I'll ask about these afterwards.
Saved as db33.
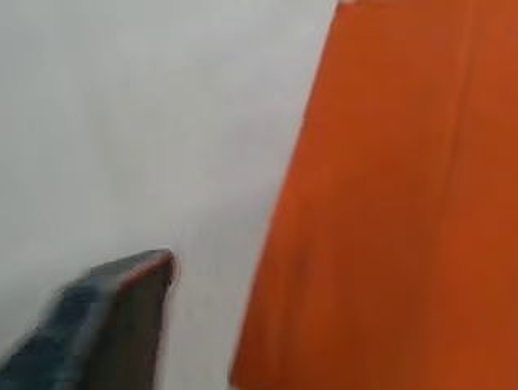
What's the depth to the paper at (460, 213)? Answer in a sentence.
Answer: From the look of it, the paper at (460, 213) is 13 centimeters from the camera.
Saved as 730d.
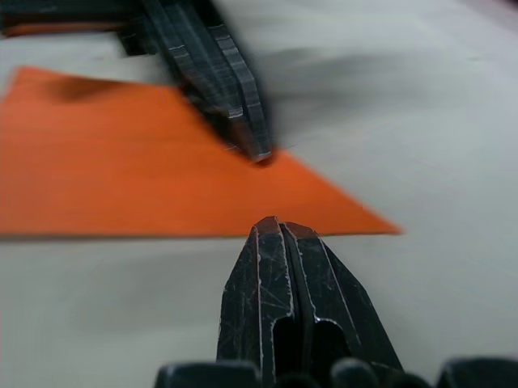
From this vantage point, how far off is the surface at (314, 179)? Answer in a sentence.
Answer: The distance between the lens and the surface at (314, 179) is 12 centimeters.
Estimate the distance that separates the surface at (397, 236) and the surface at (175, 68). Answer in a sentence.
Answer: Measured point to point, the surface at (397, 236) and the surface at (175, 68) are 10 centimeters apart.
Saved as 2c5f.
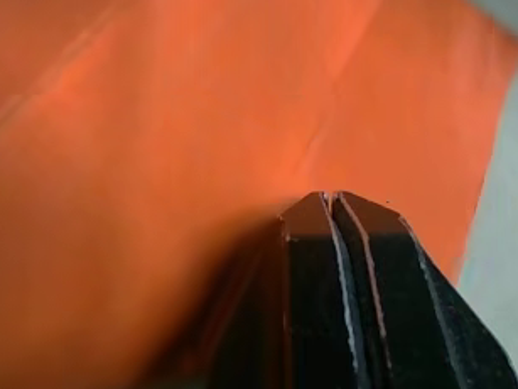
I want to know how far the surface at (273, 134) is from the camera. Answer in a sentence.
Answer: The distance from the camera to the surface at (273, 134) comes out to 10 centimeters.
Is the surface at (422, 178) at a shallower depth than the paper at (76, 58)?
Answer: No
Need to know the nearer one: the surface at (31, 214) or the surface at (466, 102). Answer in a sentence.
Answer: Between the surface at (31, 214) and the surface at (466, 102), the lens is nearest to the surface at (31, 214).
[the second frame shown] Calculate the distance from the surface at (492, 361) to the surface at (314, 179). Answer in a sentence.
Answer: A string stretched from the surface at (492, 361) to the surface at (314, 179) would measure 8 centimeters.
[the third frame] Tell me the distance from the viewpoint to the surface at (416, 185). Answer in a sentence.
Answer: Relative to the camera, the surface at (416, 185) sits at a depth of 11 centimeters.
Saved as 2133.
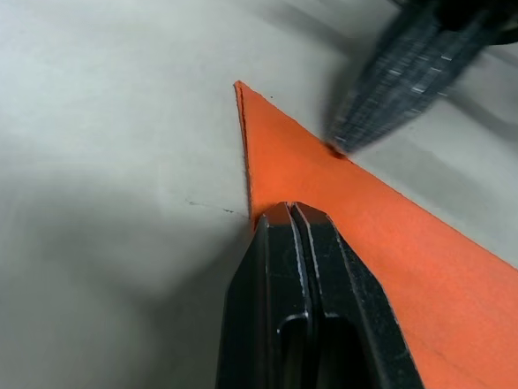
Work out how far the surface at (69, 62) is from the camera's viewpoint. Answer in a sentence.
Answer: In this image, the depth of the surface at (69, 62) is roughly 11 centimeters.
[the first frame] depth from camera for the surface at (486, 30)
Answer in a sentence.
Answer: The surface at (486, 30) has a depth from the camera of 15 centimeters.
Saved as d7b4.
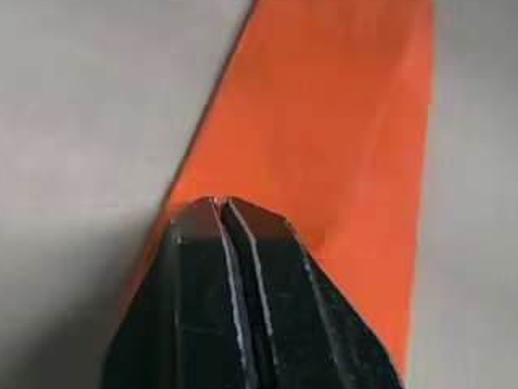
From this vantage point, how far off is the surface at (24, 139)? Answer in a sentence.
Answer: The camera is separated from the surface at (24, 139) by 10 centimeters.
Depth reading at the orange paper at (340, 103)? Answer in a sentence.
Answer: The image puts the orange paper at (340, 103) at a depth of 13 centimeters.
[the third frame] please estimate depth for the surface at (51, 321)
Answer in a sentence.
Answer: The camera is separated from the surface at (51, 321) by 7 centimeters.
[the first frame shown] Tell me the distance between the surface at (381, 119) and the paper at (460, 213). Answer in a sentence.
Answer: The straight-line distance between the surface at (381, 119) and the paper at (460, 213) is 3 centimeters.
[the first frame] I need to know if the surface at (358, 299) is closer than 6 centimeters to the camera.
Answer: No
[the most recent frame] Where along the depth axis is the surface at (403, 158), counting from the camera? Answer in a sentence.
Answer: The surface at (403, 158) is at a depth of 13 centimeters.
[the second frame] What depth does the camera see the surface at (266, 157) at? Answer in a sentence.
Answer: The surface at (266, 157) has a depth from the camera of 12 centimeters.
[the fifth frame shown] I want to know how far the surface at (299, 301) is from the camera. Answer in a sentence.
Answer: The surface at (299, 301) appears at a camera distance of 7 centimeters.
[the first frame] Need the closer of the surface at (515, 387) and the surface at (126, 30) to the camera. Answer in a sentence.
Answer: Comparing the surface at (515, 387) and the surface at (126, 30), the smaller distance from the camera belongs to the surface at (515, 387).
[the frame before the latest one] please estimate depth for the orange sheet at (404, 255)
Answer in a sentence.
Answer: The image puts the orange sheet at (404, 255) at a depth of 11 centimeters.
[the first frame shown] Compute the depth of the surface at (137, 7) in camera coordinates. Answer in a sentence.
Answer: The distance from the camera to the surface at (137, 7) comes out to 19 centimeters.
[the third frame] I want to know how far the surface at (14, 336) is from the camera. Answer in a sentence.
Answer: The camera sees the surface at (14, 336) at a depth of 7 centimeters.
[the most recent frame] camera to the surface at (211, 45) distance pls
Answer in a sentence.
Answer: From the lens, the surface at (211, 45) is about 12 centimeters away.
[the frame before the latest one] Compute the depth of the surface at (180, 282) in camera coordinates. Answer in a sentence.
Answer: Seen from the camera, the surface at (180, 282) lies at a depth of 9 centimeters.
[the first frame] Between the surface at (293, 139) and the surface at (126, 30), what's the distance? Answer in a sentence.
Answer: The surface at (293, 139) and the surface at (126, 30) sit about 7 centimeters from each other.
